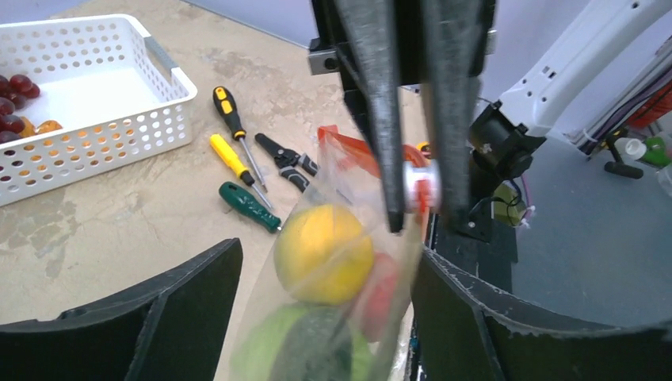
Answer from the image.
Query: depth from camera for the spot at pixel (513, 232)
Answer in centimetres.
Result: 51.4 centimeters
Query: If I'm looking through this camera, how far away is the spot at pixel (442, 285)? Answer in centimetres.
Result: 9.5 centimeters
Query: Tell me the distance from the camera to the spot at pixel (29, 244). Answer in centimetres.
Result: 34.5 centimeters
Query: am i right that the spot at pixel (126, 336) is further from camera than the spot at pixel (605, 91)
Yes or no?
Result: no
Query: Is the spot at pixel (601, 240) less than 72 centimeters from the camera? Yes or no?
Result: yes
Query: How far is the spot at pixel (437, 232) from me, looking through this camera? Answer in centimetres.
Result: 48.3 centimeters
